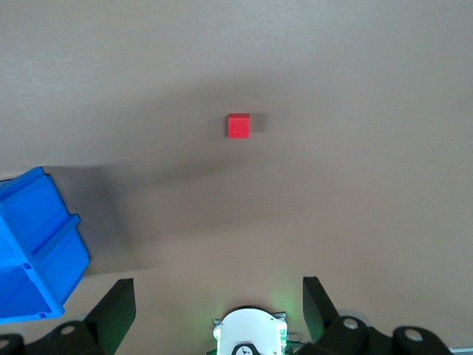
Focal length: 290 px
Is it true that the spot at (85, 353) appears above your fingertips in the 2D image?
No.
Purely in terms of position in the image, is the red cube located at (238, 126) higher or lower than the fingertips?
The red cube located at (238, 126) is higher in the image.
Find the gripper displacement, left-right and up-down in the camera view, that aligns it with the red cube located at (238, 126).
I'd say 14 mm right and 110 mm up.
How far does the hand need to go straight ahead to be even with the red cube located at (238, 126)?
Around 330 mm to go.
